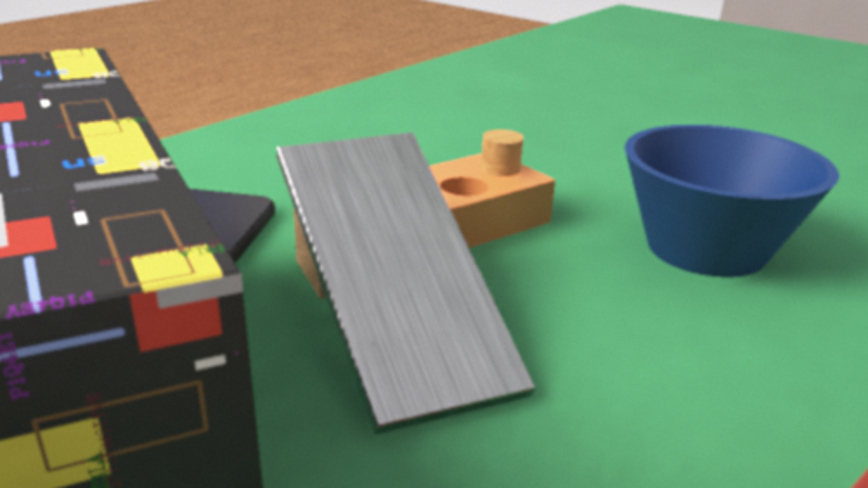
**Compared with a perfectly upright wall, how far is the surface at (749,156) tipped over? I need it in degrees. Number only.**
22

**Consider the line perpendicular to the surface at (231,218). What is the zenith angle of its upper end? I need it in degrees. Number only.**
0

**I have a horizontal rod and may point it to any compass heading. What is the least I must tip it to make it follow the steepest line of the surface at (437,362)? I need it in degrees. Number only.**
25

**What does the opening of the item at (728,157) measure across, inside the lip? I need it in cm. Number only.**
9.0

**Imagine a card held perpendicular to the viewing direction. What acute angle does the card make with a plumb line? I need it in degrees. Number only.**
27

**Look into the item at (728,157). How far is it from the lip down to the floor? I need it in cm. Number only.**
4.7

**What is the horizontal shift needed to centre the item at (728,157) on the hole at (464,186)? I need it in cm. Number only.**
12.6

